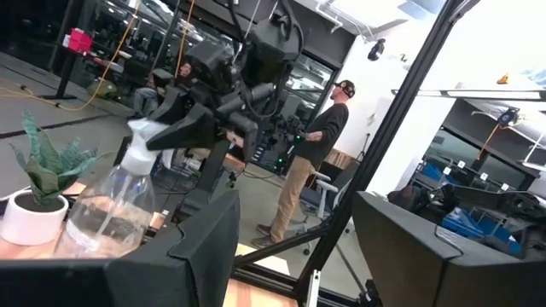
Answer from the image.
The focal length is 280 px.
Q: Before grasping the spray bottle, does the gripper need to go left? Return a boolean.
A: true
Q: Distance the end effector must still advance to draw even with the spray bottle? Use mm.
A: 162
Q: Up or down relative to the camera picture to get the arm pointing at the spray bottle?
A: down
